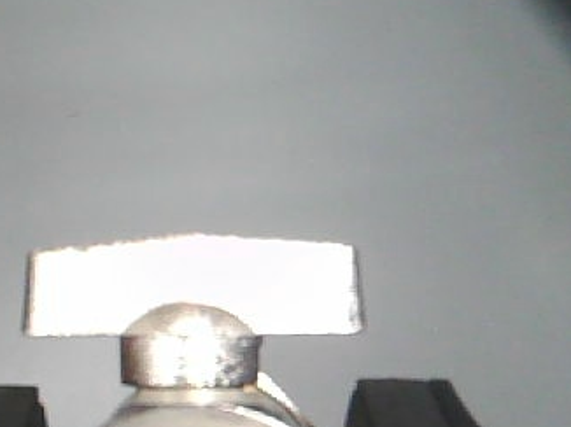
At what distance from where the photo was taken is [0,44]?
5.352 ft

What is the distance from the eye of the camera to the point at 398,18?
1.946 meters

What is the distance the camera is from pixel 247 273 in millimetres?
132

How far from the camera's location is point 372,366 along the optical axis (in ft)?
4.392

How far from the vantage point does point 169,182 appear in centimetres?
149.4

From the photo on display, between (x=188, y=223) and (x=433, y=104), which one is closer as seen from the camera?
(x=188, y=223)

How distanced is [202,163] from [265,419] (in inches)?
56.75

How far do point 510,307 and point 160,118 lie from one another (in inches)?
27.17

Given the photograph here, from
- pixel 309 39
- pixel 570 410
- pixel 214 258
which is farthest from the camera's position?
pixel 309 39

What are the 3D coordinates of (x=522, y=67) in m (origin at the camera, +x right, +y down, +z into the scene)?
(0.501, -0.313, 1.920)

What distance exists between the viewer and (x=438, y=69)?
1.859m

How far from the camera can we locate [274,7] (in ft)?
6.181

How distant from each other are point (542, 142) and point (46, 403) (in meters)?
1.103

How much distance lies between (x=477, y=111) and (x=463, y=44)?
0.215 m

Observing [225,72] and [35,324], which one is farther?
[225,72]

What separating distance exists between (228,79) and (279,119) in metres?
0.140

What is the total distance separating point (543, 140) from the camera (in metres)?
1.777

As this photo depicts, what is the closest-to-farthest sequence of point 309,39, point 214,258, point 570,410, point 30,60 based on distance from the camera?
1. point 214,258
2. point 570,410
3. point 30,60
4. point 309,39

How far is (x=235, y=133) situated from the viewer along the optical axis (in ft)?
5.265

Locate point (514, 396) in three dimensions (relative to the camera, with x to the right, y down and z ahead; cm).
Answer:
(34.0, 27.5, 136.8)

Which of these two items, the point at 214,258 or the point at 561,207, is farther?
the point at 561,207

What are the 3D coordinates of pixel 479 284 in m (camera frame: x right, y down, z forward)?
(0.318, 0.117, 1.497)

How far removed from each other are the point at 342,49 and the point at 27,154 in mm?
718
